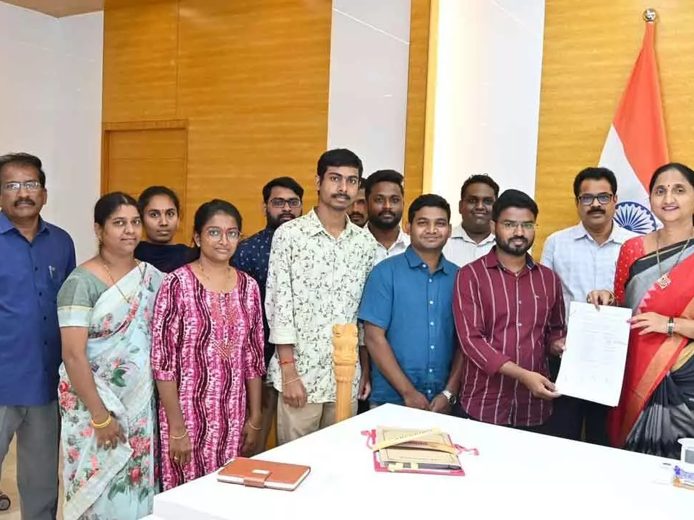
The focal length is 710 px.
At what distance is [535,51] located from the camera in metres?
3.91

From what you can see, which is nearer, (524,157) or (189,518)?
(189,518)

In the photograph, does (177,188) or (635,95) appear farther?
(177,188)

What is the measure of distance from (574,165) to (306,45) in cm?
201

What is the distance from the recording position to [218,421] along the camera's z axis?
239 centimetres

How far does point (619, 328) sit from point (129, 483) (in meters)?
1.68

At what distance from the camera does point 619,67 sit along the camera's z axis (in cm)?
372

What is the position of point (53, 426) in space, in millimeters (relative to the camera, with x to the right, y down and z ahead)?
(-1091, 620, 2615)

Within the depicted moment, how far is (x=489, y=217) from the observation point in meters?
3.30

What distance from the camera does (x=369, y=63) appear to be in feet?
14.6

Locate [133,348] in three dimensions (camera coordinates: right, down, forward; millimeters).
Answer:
(-704, 292, 2319)

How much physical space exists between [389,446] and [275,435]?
105 inches

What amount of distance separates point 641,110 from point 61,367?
2.98 metres

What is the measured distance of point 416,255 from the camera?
2.64 metres

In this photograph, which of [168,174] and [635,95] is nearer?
[635,95]

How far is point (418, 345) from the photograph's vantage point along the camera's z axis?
8.44 feet

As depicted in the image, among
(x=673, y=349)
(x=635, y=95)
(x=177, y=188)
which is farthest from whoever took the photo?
(x=177, y=188)

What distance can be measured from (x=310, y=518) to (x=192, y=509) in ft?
0.82

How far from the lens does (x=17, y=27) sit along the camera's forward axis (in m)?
5.54

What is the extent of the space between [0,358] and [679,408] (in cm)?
228

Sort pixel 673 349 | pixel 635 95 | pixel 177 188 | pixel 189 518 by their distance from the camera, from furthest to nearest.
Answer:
pixel 177 188 > pixel 635 95 > pixel 673 349 > pixel 189 518

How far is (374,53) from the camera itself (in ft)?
14.5

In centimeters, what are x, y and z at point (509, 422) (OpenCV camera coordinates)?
(57, 57, 248)
